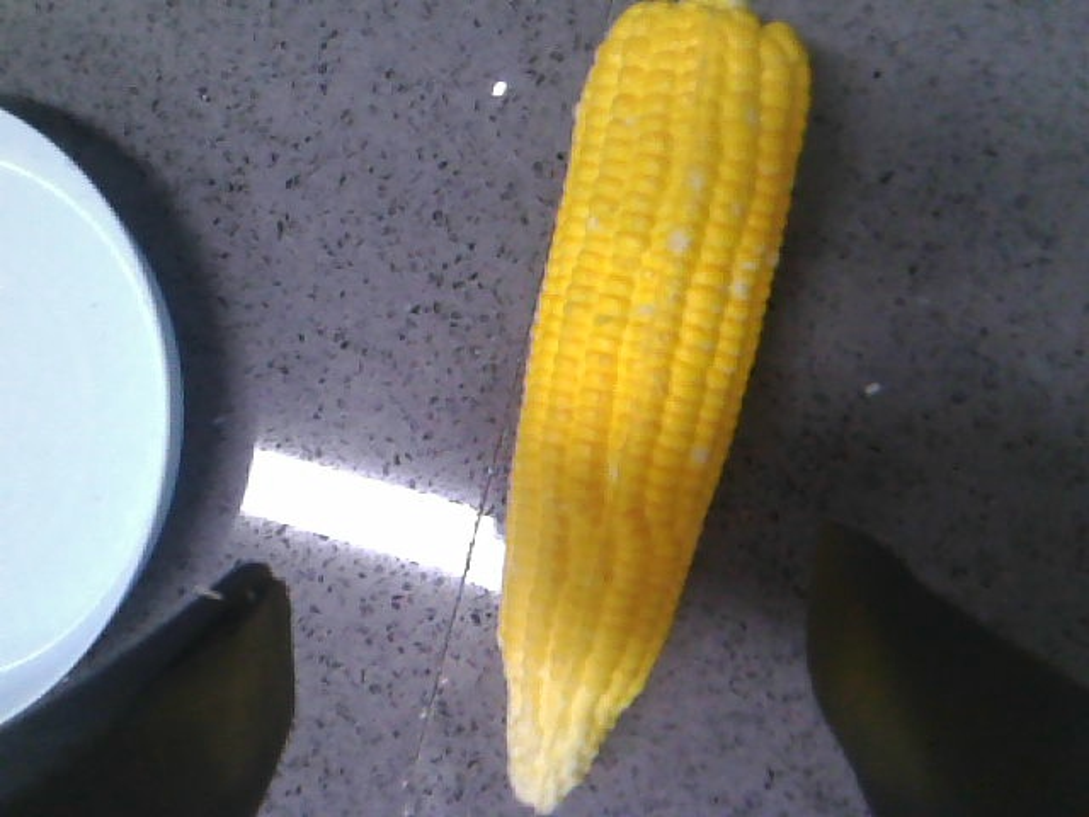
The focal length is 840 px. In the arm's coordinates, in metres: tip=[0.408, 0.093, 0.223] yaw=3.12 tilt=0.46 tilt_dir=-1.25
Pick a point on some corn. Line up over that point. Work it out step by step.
Corn: at (689, 123)
Spot straight below the gripper: (608, 558)
Offset right in the picture ≈ 0.021 m
Offset up in the picture ≈ 0.089 m
Picture right, in the arm's axes = (cos(yaw), sin(yaw)) = (cos(3.12), sin(3.12)) = (-1.000, 0.022)
Picture up, in the arm's axes = (-sin(yaw), cos(yaw)) = (-0.022, -1.000)
Move = offset right × picture right + offset up × picture up = 0.021 × (-1.000, 0.022) + 0.089 × (-0.022, -1.000) = (-0.023, -0.089) m
Goal = tip + move = (0.408, 0.093) + (-0.023, -0.089) = (0.385, 0.004) m
Distance to move = √((-0.023)² + (-0.089)²) = 0.092 m
Lined up before moving (within 0.02 m)? 0.092 ≥ 0.02, so no
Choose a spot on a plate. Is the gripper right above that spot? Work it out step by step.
Plate: at (89, 358)
Spot straight below the gripper: (608, 558)
Offset right in the picture ≈ -0.147 m
Offset up in the picture ≈ 0.053 m
Picture right, in the arm's axes = (cos(yaw), sin(yaw)) = (cos(3.12), sin(3.12)) = (-1.000, 0.022)
Picture up, in the arm's axes = (-sin(yaw), cos(yaw)) = (-0.022, -1.000)
Move = offset right × picture right + offset up × picture up = -0.147 × (-1.000, 0.022) + 0.053 × (-0.022, -1.000) = (0.146, -0.056) m
Goal = tip + move = (0.408, 0.093) + (0.146, -0.056) = (0.554, 0.037) m
Distance to move = √(0.146² + (-0.056)²) = 0.156 m
Lined up (within 0.02 m)? 0.156 ≥ 0.02, so no
